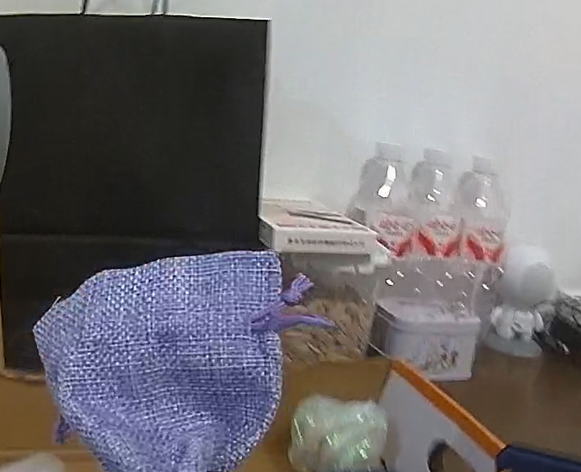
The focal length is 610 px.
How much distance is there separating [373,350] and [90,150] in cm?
34.5

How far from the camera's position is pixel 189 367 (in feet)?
0.531

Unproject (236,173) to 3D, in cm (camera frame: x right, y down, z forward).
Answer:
(-4.6, -5.5, 54.2)

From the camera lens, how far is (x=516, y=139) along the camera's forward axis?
75.1 cm

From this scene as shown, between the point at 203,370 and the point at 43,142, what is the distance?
1.344ft

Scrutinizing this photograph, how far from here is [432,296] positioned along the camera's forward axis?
693mm

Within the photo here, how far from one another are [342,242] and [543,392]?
294 millimetres

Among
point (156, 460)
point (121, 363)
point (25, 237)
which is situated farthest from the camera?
point (25, 237)

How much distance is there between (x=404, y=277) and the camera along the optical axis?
0.681m

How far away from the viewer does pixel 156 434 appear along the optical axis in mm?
148

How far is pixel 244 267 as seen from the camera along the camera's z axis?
17.7 centimetres

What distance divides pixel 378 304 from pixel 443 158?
0.612 feet

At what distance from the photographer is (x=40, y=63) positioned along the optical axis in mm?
494

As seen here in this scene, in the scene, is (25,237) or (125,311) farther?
(25,237)

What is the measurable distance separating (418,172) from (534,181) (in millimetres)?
186

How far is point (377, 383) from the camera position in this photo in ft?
1.494

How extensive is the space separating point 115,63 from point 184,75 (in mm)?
61

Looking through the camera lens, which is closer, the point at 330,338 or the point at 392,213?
the point at 330,338

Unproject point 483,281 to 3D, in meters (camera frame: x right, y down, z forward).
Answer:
(0.234, 0.048, 0.714)

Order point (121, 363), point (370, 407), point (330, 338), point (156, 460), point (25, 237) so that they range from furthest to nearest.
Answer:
1. point (330, 338)
2. point (25, 237)
3. point (370, 407)
4. point (121, 363)
5. point (156, 460)

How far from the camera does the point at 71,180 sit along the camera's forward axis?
0.515m

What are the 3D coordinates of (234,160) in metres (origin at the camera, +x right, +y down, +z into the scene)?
(-0.048, -0.067, 0.540)

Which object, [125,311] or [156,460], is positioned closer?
[156,460]
